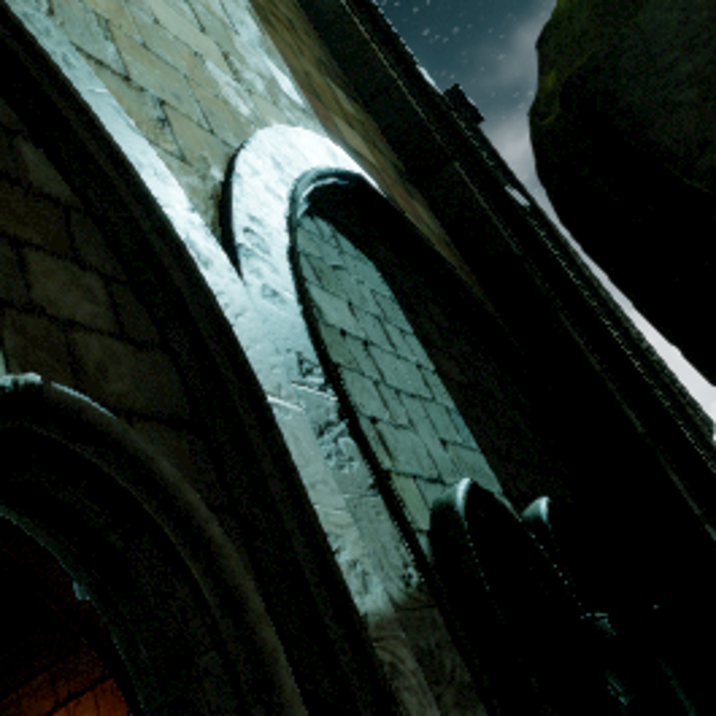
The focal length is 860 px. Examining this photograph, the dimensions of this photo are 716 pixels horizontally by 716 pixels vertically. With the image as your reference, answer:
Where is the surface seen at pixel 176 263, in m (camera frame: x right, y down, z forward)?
(-0.52, -0.28, 2.42)

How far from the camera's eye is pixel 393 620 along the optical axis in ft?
7.47

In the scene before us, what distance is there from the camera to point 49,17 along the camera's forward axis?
9.37 feet

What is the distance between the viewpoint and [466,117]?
43.5 ft

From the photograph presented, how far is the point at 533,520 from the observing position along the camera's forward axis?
4.05m

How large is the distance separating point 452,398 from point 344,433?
1821mm

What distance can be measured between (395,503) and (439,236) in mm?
4325

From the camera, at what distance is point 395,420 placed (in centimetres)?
354

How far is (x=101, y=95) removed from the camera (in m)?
2.66

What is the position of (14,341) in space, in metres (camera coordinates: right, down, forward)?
(-0.74, -0.04, 1.81)

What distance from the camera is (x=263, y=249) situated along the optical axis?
306 centimetres

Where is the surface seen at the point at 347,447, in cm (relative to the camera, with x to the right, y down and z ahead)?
(-4, 25, 265)

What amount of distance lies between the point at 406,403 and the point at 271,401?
4.78 ft

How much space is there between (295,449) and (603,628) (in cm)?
184

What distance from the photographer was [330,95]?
6.60m

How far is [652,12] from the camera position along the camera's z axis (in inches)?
192

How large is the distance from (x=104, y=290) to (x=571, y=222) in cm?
398
